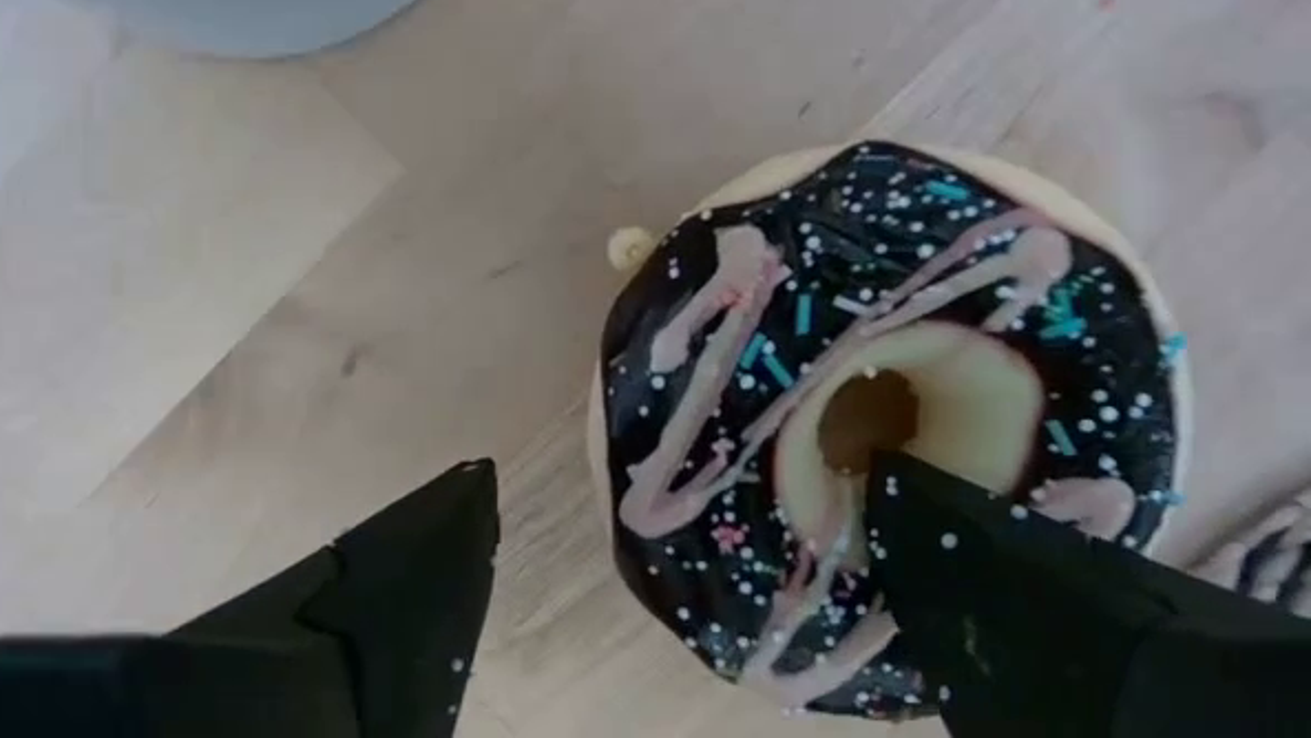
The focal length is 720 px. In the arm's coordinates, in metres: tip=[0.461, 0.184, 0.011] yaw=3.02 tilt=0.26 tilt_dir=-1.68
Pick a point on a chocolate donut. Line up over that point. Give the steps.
Chocolate donut: pixel (894, 420)
Spot straight below the gripper: (676, 473)
Error right in the image ≈ 0.030 m
Error up in the image ≈ 0.010 m
Image right, in the arm's axes = (cos(yaw), sin(yaw)) = (cos(3.02), sin(3.02)) = (-0.993, 0.121)
Image up, in the arm's axes = (-sin(yaw), cos(yaw)) = (-0.121, -0.993)
Move = error right × image right + error up × image up = 0.030 × (-0.993, 0.121) + 0.010 × (-0.121, -0.993) = (-0.031, -0.006) m
Target = tip + move = (0.461, 0.184) + (-0.031, -0.006) = (0.430, 0.178) m
Length of the move = √((-0.031)² + (-0.006)²) = 0.032 m
Lined up before the move (within 0.02 m)? 0.032 ≥ 0.02, so no
